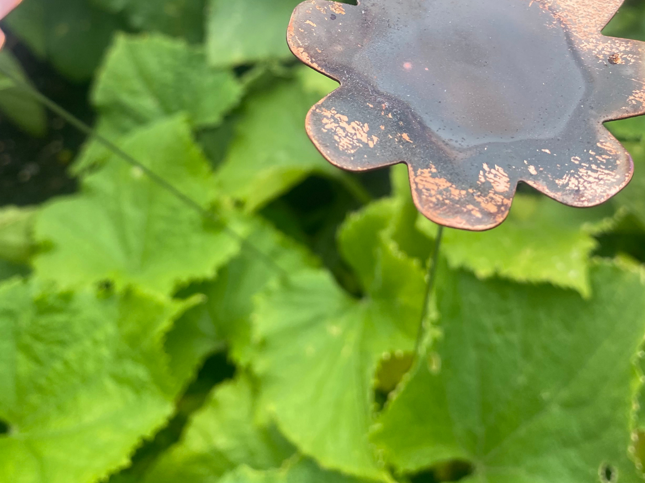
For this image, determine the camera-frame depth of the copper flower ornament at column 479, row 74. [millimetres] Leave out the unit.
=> 167
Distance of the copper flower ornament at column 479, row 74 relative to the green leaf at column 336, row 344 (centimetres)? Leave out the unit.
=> 13.0
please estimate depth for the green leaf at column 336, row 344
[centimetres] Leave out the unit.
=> 27.2
